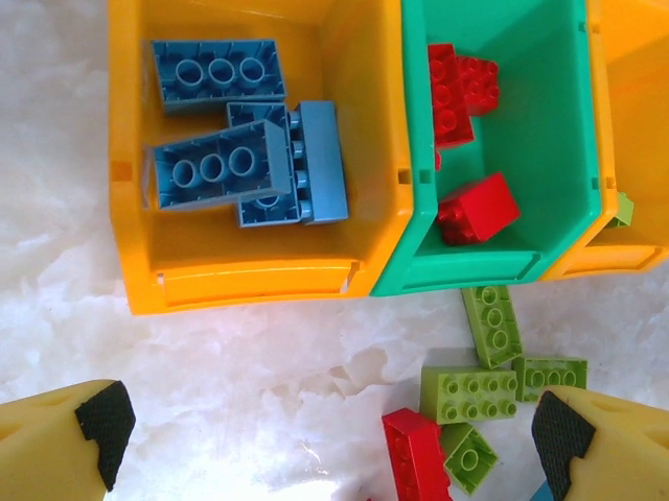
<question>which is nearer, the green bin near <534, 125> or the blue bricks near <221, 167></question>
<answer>The blue bricks.</answer>
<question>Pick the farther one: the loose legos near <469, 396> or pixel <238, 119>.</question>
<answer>The loose legos near <469, 396>.</answer>
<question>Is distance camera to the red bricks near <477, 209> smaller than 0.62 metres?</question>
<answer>Yes.</answer>
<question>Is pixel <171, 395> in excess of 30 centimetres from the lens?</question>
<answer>No.</answer>
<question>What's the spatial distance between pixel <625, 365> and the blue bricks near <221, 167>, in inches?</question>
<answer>14.4 inches.</answer>
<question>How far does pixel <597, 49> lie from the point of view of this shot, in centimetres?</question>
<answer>22.9 centimetres.</answer>
